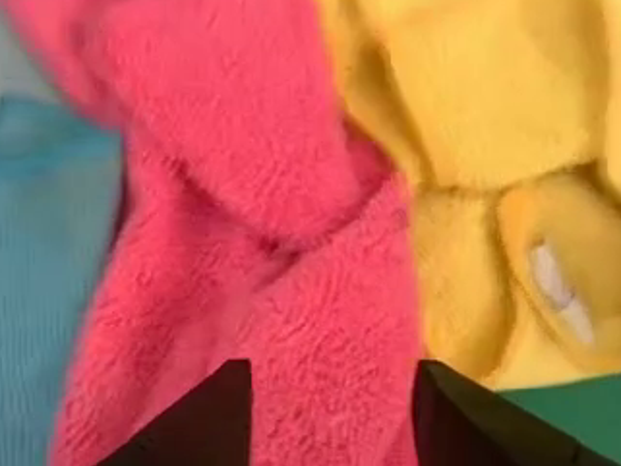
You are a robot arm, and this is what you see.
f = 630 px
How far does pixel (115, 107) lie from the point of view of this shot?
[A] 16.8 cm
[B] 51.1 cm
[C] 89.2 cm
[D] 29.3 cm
A
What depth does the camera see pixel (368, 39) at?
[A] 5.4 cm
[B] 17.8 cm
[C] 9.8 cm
B
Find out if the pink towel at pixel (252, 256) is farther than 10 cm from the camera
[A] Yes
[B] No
A
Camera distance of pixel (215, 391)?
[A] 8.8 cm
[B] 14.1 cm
A
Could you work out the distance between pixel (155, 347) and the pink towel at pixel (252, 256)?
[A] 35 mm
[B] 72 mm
A
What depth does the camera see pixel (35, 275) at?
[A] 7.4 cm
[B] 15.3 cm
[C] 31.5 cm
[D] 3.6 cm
B
